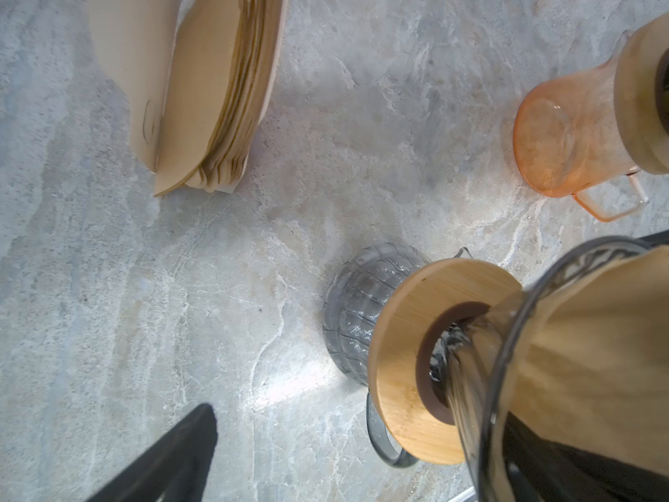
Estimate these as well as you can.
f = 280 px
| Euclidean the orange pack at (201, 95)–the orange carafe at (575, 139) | 27cm. |
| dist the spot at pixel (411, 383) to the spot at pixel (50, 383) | 23cm. |
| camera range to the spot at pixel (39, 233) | 19cm. |
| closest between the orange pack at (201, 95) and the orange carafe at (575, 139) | The orange pack. |
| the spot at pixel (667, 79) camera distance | 18cm. |
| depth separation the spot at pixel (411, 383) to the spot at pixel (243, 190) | 9cm. |
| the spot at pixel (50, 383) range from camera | 20cm. |
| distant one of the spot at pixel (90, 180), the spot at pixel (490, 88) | The spot at pixel (490, 88). |
